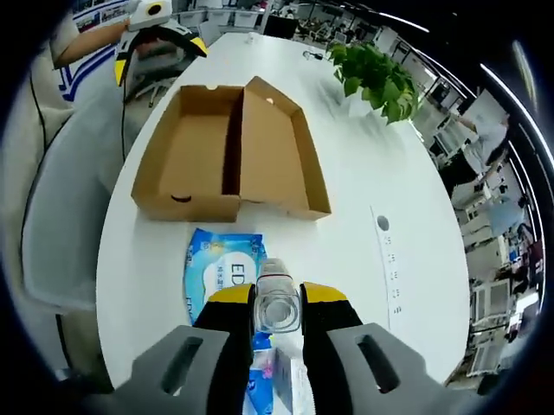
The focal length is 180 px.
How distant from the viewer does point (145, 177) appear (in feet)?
0.747

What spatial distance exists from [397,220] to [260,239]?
0.364 meters

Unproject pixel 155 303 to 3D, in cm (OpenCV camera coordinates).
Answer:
(-18.9, 15.4, 20.4)

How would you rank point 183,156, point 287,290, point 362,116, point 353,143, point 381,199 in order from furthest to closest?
point 362,116, point 353,143, point 381,199, point 183,156, point 287,290

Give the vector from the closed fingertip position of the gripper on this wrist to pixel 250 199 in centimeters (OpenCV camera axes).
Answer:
(-4.5, -6.2, 9.4)

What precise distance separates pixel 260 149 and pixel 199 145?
154mm

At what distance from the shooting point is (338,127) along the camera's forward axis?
1.673 feet

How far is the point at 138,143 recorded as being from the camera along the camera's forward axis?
1.044 ft

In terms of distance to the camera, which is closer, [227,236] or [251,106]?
[227,236]

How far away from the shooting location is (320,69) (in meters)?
0.779

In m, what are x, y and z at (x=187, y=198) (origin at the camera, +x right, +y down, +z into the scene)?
(-0.114, -0.008, 0.210)

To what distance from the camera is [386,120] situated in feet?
2.208

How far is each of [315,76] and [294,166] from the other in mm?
653

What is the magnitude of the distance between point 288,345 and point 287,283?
0.667ft

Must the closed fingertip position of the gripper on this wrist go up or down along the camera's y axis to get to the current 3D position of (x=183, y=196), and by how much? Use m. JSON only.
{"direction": "up", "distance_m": 0.065}

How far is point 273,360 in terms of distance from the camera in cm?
20.3

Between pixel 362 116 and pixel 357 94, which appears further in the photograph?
pixel 362 116

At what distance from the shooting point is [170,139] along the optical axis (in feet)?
1.050

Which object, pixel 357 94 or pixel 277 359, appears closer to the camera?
pixel 277 359

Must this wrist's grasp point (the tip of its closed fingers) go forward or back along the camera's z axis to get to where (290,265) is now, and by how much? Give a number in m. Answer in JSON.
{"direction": "forward", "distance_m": 0.161}

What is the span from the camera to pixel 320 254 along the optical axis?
31.0 cm

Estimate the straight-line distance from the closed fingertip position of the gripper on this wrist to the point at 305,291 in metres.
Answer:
0.035

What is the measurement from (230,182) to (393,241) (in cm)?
38.5

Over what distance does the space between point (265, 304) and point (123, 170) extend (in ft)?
1.294

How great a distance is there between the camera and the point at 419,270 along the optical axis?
0.348m

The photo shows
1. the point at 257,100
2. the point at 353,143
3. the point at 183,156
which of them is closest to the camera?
the point at 183,156

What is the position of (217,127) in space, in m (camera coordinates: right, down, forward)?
(-0.141, -0.181, 0.385)
